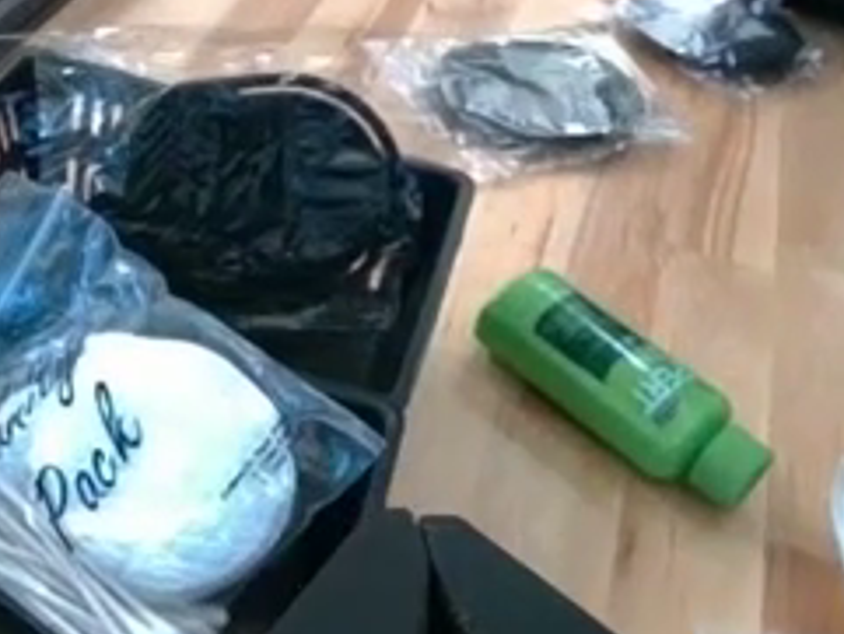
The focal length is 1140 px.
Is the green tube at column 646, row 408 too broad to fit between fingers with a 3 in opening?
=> no
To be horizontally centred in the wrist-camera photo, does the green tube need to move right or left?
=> left
